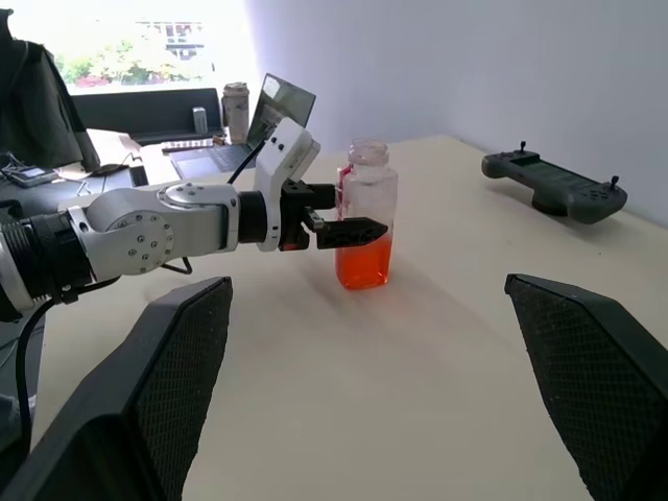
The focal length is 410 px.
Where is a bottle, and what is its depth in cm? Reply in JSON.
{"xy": [367, 187], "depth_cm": 37.4}
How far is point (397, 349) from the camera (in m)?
0.370
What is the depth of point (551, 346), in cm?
8.4
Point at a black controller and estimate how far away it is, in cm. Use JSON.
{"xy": [562, 193], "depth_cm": 53.3}
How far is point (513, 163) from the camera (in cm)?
61.0
